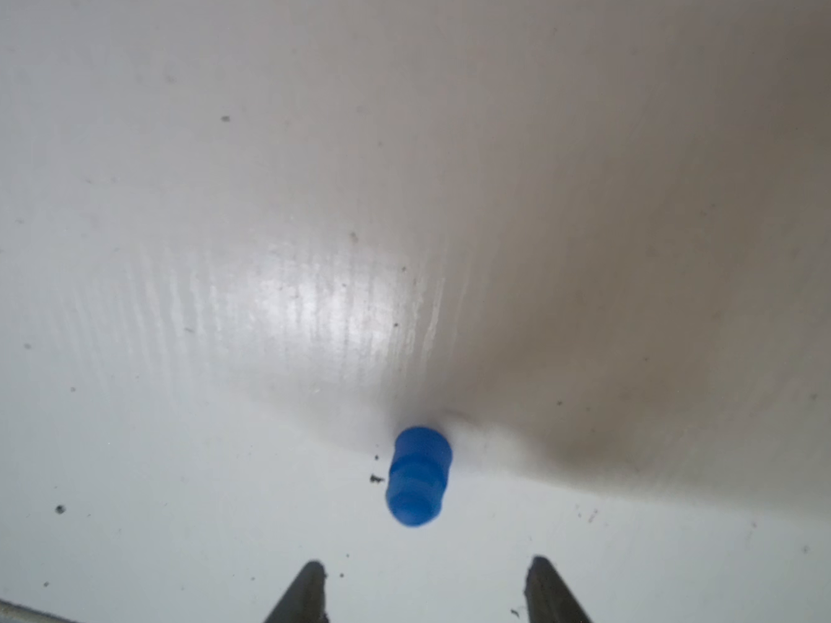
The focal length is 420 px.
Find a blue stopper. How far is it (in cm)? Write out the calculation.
Location: (422, 461)
Edge pixels: (389, 471), (446, 482)
Size in pixels = sqrt((446 - 389)^2 + (482 - 471)^2) = 58 px
Actual size ≈ 1.5 cm
Depth = focal length * actual size / size in pixels = 420 * 1.5 / 58 = 10.9 cm
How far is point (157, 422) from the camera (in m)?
0.126
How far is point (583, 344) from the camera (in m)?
0.097
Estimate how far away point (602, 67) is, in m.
0.074
